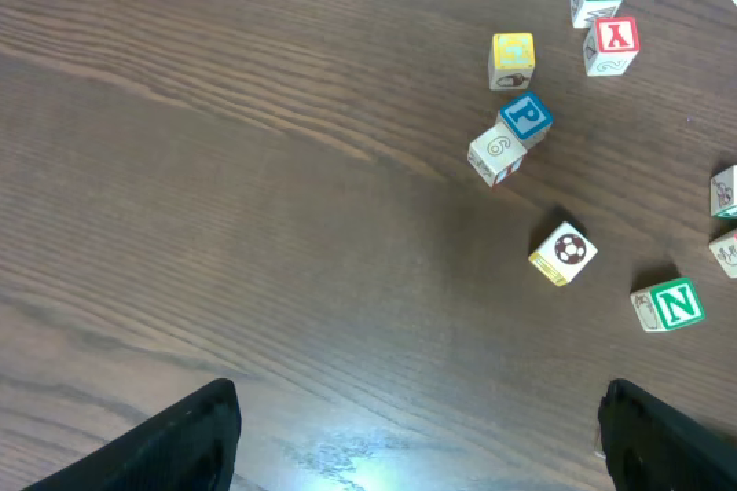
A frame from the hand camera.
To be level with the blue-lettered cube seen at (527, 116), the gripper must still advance 26 cm.
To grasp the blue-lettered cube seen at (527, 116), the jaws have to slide right.
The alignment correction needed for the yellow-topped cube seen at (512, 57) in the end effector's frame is 7 cm right and 5 cm up.
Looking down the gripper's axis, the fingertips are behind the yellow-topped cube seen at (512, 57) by 29 cm.
